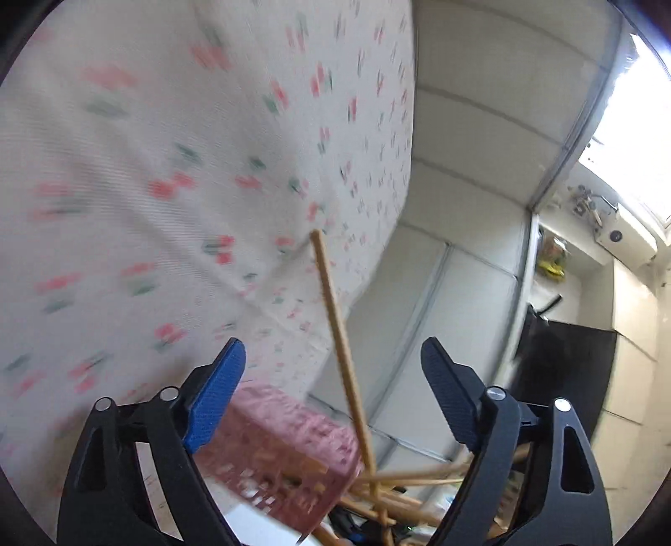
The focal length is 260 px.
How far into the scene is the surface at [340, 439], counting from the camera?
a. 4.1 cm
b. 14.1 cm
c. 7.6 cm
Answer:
b.
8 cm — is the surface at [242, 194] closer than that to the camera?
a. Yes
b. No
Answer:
b.
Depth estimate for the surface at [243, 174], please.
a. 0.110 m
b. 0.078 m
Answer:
a.
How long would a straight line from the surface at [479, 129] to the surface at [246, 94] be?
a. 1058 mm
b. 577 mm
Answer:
a.
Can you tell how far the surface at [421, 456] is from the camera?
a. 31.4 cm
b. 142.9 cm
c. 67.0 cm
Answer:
c.
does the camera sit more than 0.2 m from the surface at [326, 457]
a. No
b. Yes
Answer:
a.
